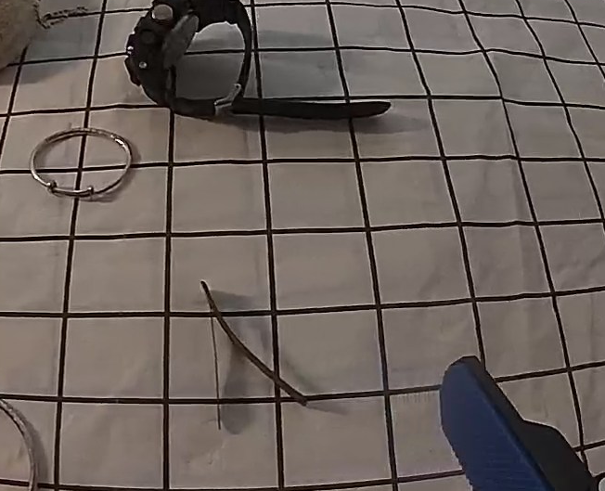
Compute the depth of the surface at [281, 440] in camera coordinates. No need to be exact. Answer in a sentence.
From the lens, the surface at [281, 440] is about 23 centimeters away.
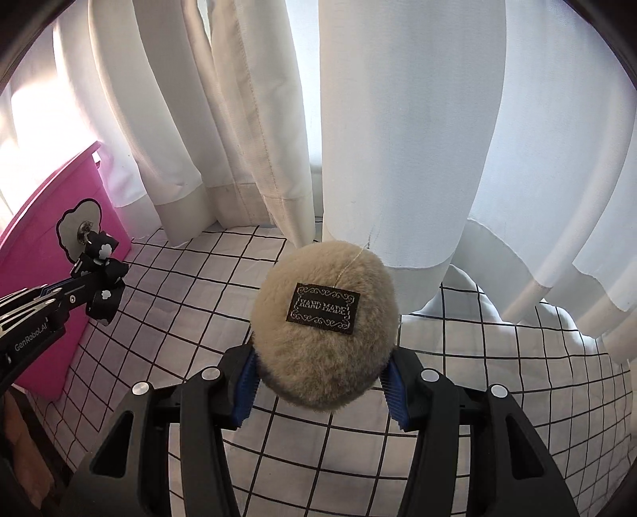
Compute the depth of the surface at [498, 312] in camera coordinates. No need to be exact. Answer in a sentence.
From the lens, the surface at [498, 312] is about 22 centimeters away.
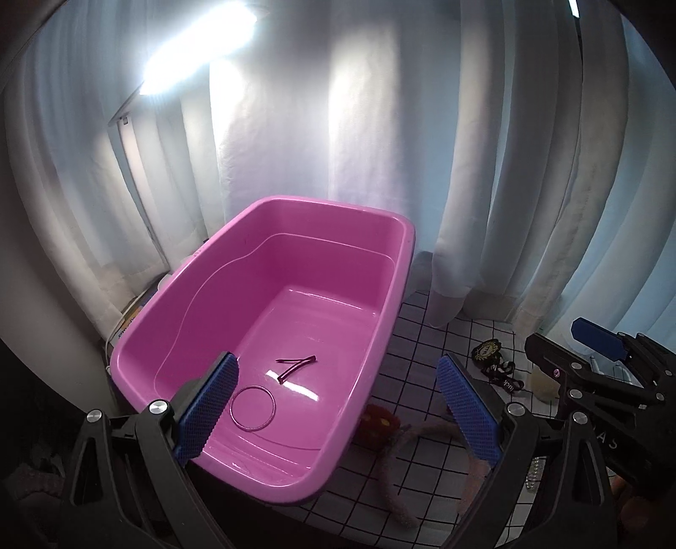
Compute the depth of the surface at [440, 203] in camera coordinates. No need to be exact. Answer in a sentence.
From the lens, the surface at [440, 203] is about 34 centimeters away.
